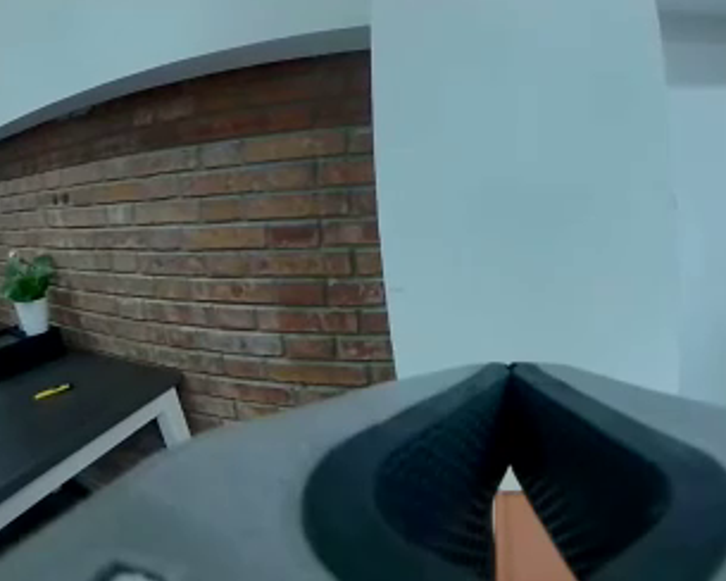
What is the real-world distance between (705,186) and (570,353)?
1.453 feet

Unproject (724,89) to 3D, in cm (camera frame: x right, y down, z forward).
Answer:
(66.6, -36.0, 36.6)

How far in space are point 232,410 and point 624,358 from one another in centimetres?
91.0

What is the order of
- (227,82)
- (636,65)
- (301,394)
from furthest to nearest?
(301,394), (227,82), (636,65)

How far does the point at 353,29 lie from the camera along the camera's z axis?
495mm

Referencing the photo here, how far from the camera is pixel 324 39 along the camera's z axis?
53.6 centimetres

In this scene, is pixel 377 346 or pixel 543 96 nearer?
pixel 543 96

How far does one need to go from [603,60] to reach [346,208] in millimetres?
534

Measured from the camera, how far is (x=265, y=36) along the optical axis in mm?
540

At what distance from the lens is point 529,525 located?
313 millimetres

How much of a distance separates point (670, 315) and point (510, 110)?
367 mm

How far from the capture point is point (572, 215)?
395 mm

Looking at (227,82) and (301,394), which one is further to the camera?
(301,394)

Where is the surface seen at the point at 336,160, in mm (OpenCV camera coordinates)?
(-61, -249, 701)

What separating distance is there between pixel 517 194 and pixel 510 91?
0.138 m

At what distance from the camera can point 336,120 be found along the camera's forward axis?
0.678 m

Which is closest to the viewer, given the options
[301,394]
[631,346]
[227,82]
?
[631,346]

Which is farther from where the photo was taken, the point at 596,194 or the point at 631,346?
the point at 631,346

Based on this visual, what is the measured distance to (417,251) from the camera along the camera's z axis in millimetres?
485

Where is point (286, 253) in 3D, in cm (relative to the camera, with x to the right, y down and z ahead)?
(-16.0, -7.4, 79.5)

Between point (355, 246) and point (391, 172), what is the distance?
279 millimetres

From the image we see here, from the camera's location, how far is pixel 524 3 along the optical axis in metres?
0.337

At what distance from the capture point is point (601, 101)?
1.107ft
